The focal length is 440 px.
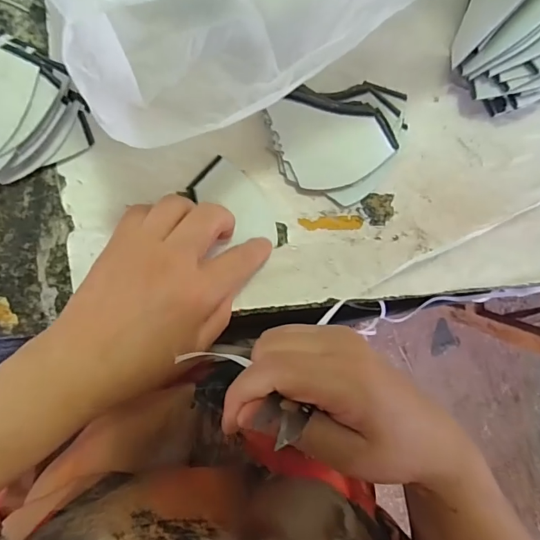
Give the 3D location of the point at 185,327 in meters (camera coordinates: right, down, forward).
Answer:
(-0.048, 0.031, 0.246)

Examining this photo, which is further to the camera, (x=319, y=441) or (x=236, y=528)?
(x=236, y=528)

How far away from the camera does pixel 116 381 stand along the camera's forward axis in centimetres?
23.0

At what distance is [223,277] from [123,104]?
0.381 feet

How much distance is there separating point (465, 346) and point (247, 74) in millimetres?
1179

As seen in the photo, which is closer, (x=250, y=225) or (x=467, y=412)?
(x=250, y=225)

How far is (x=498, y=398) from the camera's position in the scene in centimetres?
129.9

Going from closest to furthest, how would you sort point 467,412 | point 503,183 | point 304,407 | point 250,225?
point 304,407 → point 250,225 → point 503,183 → point 467,412

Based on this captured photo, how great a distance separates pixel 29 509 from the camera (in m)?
0.333

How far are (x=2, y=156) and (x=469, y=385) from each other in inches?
50.76

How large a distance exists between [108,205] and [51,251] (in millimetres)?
50

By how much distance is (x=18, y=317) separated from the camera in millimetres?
290

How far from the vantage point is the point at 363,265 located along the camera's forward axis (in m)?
0.339

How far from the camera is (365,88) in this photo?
31.4 centimetres

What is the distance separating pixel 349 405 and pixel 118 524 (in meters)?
0.139

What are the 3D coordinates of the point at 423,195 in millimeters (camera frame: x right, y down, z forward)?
(117, -59, 341)

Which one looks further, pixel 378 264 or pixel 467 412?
pixel 467 412

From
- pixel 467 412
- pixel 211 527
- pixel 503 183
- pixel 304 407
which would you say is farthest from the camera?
pixel 467 412

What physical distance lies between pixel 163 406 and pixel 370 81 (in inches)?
12.09

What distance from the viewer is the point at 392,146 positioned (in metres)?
0.317

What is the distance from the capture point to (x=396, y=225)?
339 mm

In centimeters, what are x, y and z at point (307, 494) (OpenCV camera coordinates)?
(2.4, 14.9, 31.3)

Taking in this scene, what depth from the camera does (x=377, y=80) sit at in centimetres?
31.7
